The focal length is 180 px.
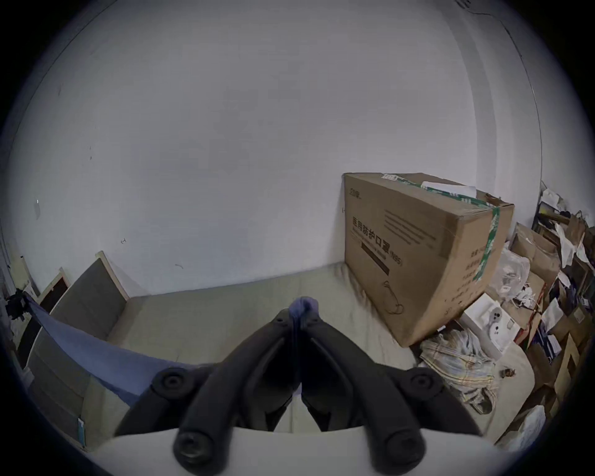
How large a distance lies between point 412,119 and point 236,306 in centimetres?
132.9

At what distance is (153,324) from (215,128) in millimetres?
986

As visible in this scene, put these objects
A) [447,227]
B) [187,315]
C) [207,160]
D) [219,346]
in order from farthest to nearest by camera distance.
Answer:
[187,315], [207,160], [219,346], [447,227]

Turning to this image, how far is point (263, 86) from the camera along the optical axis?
546mm

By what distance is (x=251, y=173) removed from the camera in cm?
71.0

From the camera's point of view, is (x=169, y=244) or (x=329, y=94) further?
(x=169, y=244)

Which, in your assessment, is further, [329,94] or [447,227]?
[329,94]

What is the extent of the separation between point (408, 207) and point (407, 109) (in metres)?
0.703

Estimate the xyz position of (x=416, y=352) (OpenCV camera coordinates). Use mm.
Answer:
(423, 403, 442)

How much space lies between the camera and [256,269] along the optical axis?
916mm

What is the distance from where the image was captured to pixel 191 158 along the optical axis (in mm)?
619

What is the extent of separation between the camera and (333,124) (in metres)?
0.670

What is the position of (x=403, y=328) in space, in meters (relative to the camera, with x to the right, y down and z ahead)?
(0.366, 0.310, 0.487)

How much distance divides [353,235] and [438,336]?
0.585m

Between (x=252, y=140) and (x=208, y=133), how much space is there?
19.5 cm

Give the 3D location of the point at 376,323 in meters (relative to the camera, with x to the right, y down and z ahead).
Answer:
(0.311, 0.335, 0.599)

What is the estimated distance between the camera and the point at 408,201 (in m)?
0.414

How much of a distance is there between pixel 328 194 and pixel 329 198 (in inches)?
0.91

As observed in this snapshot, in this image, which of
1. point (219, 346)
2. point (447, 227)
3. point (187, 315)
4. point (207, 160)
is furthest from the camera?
point (187, 315)

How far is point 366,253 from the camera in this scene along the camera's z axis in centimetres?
72.0

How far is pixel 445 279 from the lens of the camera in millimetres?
333

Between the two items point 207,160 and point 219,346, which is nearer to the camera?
point 219,346

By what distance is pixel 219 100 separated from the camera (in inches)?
21.15
